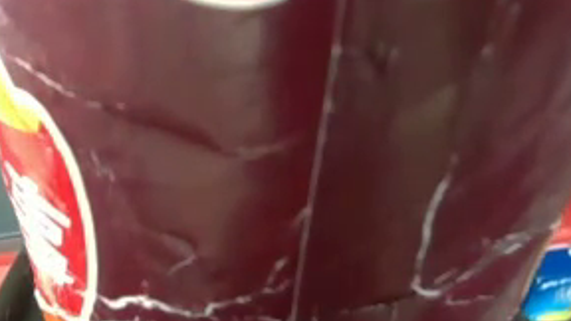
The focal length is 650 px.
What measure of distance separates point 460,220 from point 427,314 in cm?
1.0

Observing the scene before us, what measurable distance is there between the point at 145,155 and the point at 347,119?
1.4 cm

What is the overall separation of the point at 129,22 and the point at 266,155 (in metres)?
0.012

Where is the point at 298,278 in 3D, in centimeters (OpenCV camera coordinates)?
(0.1, 0.9, 5.1)

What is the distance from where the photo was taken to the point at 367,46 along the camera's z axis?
0.040m

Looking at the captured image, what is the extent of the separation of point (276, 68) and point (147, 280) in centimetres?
2.1

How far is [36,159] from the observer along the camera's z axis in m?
0.047

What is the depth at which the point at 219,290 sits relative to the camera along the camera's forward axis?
5.1 cm

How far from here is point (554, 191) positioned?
5.3 cm

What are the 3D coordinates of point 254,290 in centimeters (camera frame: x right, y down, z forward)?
(-0.2, 1.0, 5.1)

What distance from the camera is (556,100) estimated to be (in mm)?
46

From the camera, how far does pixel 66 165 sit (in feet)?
0.152

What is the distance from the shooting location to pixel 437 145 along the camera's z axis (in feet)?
0.149

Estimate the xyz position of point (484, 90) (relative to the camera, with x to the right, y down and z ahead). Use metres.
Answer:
(0.012, -0.004, 0.044)

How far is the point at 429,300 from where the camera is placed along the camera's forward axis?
55mm

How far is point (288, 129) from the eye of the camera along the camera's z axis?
0.141 feet
